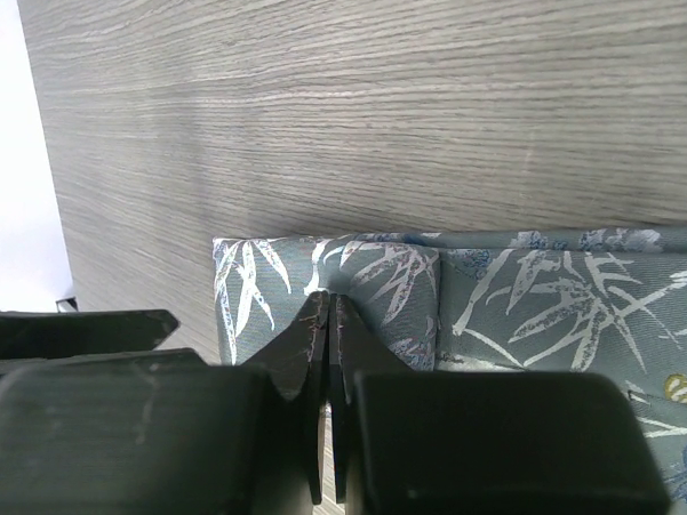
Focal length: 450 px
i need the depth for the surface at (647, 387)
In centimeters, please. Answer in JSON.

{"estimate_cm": 10.2}

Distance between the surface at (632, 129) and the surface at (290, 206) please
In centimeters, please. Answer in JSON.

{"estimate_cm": 12.8}

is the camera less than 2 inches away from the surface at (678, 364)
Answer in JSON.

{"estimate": false}

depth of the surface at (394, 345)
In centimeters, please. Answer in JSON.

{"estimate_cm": 13.6}

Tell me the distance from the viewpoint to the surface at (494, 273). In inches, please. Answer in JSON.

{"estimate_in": 4.8}

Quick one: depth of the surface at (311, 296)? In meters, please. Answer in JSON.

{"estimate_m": 0.144}

